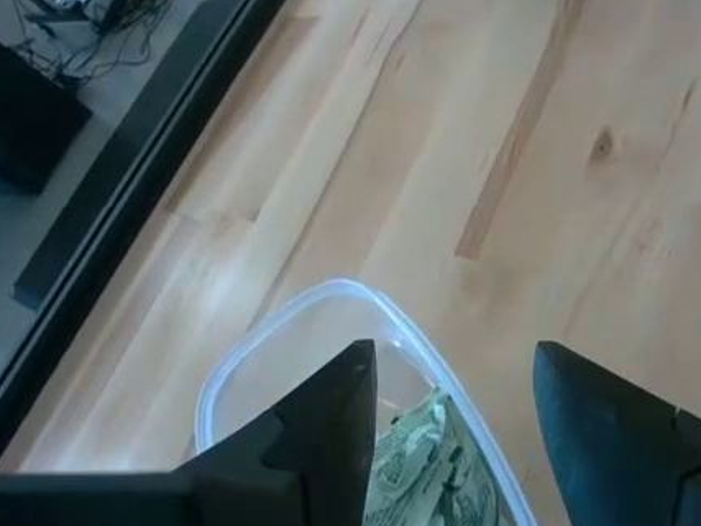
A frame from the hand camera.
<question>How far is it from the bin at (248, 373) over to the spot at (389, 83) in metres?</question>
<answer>0.181</answer>
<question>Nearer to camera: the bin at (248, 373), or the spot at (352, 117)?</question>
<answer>bin at (248, 373)</answer>
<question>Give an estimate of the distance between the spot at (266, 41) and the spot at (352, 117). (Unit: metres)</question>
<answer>0.125</answer>
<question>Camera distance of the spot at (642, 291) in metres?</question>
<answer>0.190</answer>
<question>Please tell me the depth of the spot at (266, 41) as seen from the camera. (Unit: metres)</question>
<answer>0.394</answer>
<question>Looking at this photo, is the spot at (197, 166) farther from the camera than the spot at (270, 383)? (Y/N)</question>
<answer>Y</answer>
